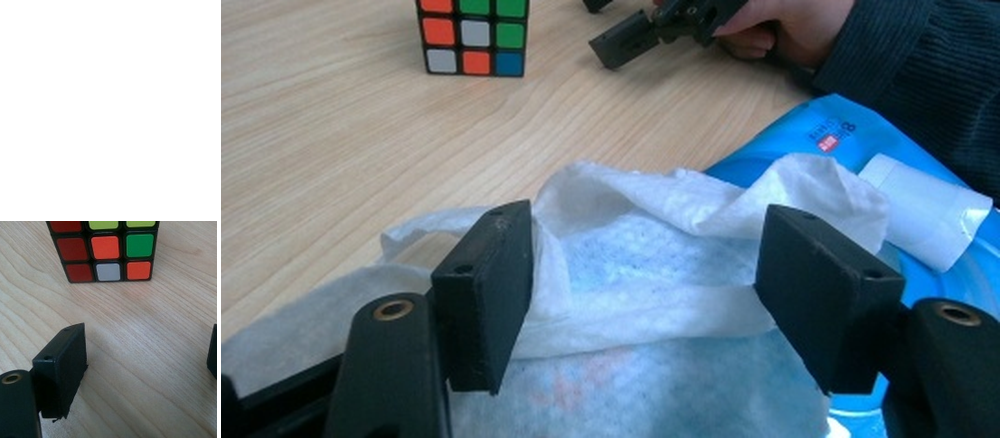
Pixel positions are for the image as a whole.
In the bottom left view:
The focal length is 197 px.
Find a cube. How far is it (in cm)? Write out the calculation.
Position in the image: (106, 250)
Edge pixels: (58, 252), (155, 252)
Size in pixels = 155 - 58 = 97 px
Physical size ≈ 5.4 cm
Depth = focal length × physical size / size in pixels = 197 × 5.4 / 97 = 11.0 cm
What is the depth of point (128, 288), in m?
0.13
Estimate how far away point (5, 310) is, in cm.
12.2
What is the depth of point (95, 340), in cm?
11.2
